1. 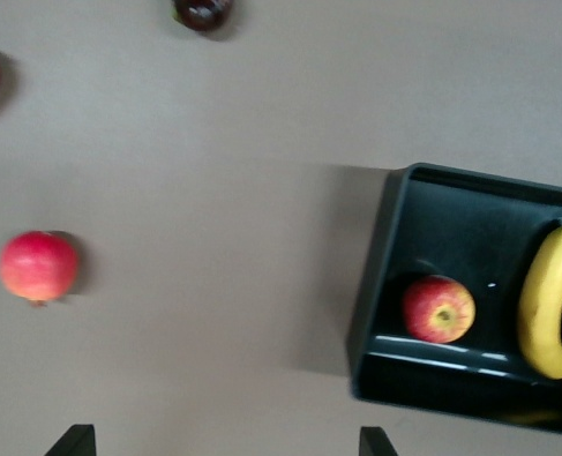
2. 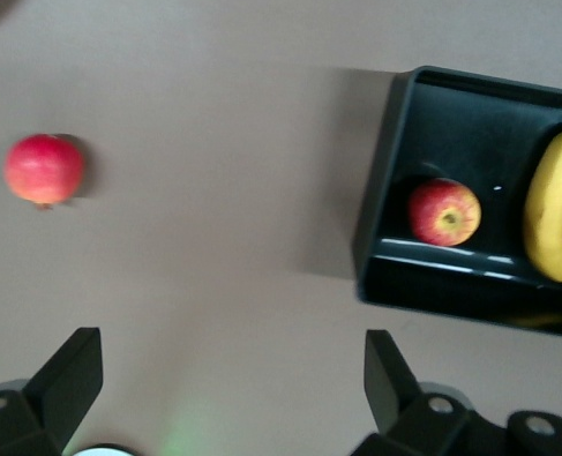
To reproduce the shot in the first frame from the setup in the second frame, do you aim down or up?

Up.

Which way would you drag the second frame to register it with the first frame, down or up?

Down.

